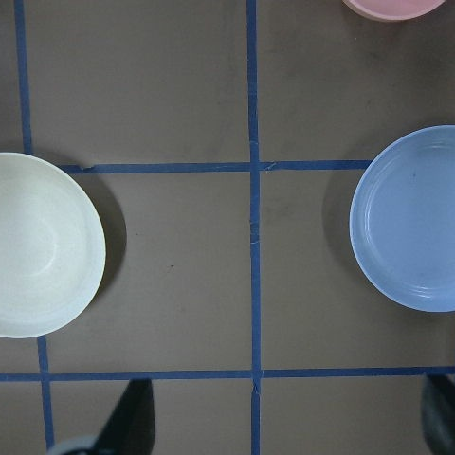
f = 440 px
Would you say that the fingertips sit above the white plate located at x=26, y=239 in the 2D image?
no
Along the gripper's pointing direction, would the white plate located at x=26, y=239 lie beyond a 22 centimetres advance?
yes
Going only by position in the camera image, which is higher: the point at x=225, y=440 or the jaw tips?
the jaw tips
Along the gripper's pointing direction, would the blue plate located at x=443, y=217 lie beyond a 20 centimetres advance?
yes
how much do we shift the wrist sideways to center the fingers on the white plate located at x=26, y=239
26.4 centimetres to the left
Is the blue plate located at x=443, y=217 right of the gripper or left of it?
right
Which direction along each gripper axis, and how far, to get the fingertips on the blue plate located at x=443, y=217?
19.9 centimetres to the right / 3.2 centimetres up / 33.5 centimetres forward
